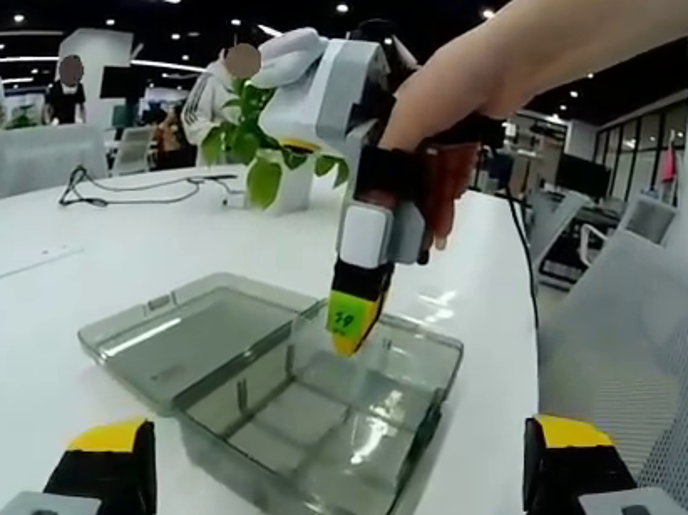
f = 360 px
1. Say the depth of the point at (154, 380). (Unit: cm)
It's 18.1 cm away.
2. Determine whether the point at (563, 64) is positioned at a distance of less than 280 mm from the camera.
yes
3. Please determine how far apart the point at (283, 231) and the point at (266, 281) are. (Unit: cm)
approx 21.3 cm
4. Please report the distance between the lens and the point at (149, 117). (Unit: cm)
Roughly 383.3 cm from the viewpoint.
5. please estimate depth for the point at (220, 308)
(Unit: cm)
Roughly 28.6 cm.
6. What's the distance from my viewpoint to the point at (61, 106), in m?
It's about 2.479 m away.
